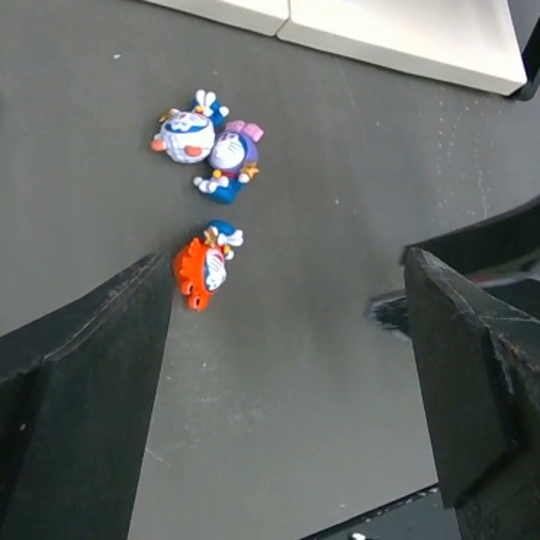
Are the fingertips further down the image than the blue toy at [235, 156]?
Yes.
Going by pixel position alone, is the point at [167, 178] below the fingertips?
No.
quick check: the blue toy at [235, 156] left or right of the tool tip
Left.
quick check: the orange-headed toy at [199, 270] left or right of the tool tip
Left.
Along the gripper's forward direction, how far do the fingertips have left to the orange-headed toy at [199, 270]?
7.8 centimetres.
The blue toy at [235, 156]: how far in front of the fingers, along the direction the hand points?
14.5 centimetres.
